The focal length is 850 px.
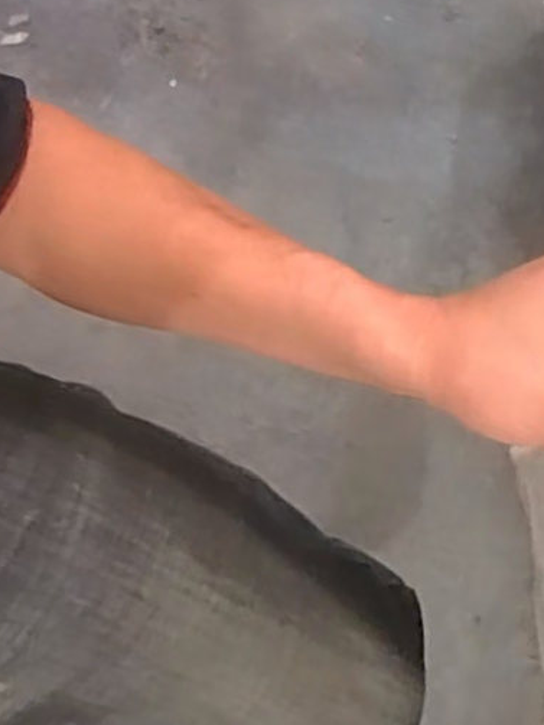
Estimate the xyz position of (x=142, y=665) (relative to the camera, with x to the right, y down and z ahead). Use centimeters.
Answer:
(-6.7, 15.8, 49.6)

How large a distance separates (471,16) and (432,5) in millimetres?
49

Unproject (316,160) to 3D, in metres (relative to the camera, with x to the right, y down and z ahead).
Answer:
(0.048, -0.223, 0.914)

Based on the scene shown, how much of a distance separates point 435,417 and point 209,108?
16.48 inches

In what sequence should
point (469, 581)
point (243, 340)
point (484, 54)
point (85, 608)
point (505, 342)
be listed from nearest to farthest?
1. point (505, 342)
2. point (243, 340)
3. point (85, 608)
4. point (469, 581)
5. point (484, 54)

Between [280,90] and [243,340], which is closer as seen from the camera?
[243,340]

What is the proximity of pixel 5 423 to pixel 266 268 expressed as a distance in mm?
215

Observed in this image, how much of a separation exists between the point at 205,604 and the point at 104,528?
0.071 meters

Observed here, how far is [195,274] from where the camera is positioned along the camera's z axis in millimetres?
405

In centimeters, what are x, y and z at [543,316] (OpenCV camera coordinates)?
(11.0, -1.9, 33.6)

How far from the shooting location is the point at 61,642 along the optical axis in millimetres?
486

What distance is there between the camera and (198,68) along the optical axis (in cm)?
93.6

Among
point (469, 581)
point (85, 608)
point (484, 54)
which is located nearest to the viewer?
point (85, 608)

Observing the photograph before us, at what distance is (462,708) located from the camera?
81.3cm

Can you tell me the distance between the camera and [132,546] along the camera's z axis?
0.499 meters

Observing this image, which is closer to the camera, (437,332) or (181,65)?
(437,332)

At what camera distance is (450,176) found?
89.0 centimetres

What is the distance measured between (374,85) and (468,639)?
0.585m

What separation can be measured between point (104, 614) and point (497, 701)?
18.44 inches

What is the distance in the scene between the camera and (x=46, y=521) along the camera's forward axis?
0.493m

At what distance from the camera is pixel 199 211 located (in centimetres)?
41.4

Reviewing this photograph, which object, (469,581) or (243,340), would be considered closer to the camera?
(243,340)

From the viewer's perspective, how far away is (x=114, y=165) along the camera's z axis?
16.98 inches
